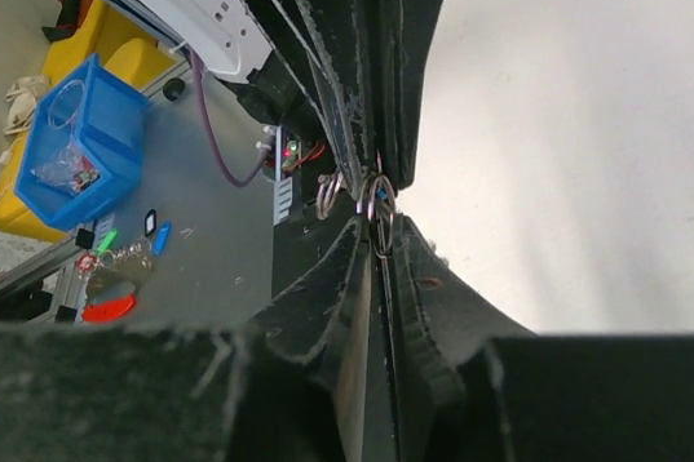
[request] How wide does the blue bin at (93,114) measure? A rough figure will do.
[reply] 0.24 meters.
